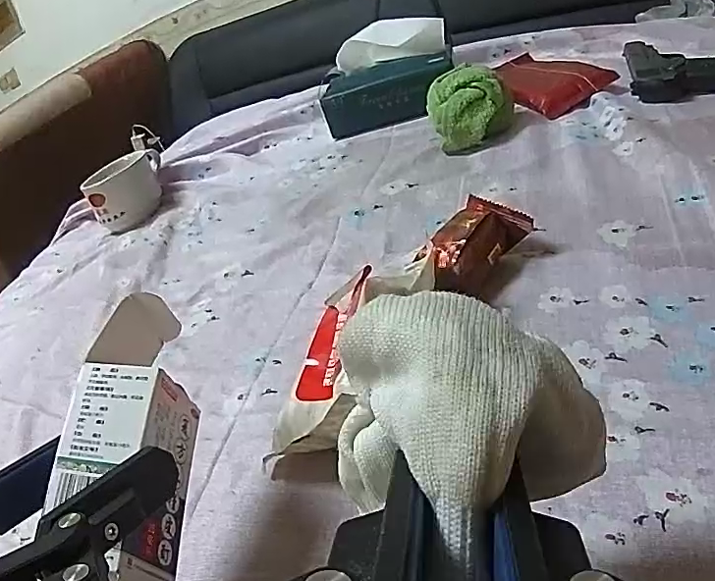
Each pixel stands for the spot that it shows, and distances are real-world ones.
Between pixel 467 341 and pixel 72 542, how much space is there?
0.363ft

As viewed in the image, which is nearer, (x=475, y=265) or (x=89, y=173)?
(x=475, y=265)

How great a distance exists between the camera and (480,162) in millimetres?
457

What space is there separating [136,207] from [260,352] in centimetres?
36.4

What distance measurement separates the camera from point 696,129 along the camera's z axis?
38.7cm

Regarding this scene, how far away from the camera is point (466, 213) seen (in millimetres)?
330

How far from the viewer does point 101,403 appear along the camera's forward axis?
197 mm

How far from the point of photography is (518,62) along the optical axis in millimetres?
614

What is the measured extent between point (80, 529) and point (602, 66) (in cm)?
58.6

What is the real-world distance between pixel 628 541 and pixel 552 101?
0.419 metres

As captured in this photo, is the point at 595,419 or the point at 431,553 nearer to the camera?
the point at 431,553

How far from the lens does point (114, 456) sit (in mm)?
184

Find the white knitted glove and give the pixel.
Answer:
(468,390)

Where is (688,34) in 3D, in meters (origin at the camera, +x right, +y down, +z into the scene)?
(0.371, -0.303, 0.575)

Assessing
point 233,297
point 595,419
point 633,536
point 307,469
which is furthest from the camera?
point 233,297

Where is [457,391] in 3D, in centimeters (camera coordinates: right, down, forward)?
(1.8, 1.8, 10.8)

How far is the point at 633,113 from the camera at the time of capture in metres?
0.434

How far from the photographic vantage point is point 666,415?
207 millimetres
